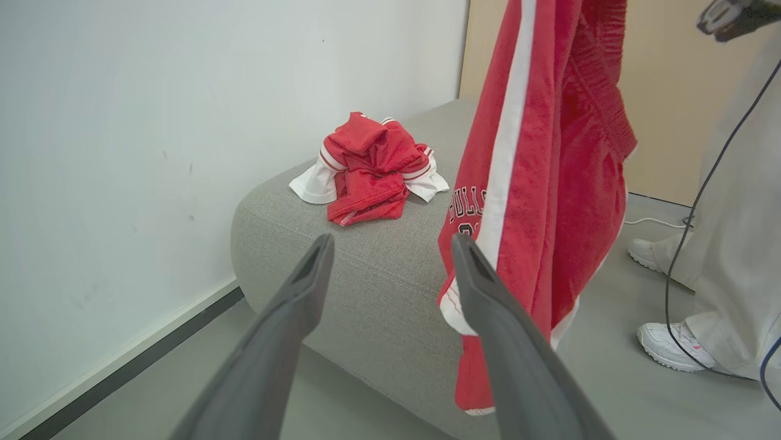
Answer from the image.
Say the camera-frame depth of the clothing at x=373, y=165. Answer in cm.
About 43.5cm.

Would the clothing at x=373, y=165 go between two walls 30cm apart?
Yes.

